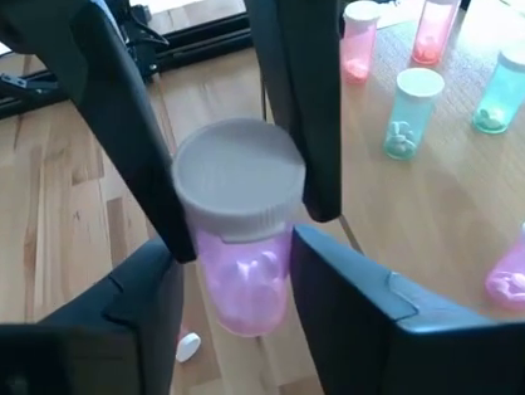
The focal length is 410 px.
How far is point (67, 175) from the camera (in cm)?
53.3
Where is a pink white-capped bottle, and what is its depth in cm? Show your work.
Location: (362, 11)
Opposite edges: (354, 82), (363, 0)
Apparent size = √((363 − 354)² + (82 − 0)²) = 82 px
Actual size ≈ 6.5 cm
Depth = focal length × actual size ÷ apparent size = 410 × 6.5 ÷ 82 = 32.5 cm
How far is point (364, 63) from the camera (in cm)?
33.0
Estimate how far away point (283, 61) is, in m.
0.088
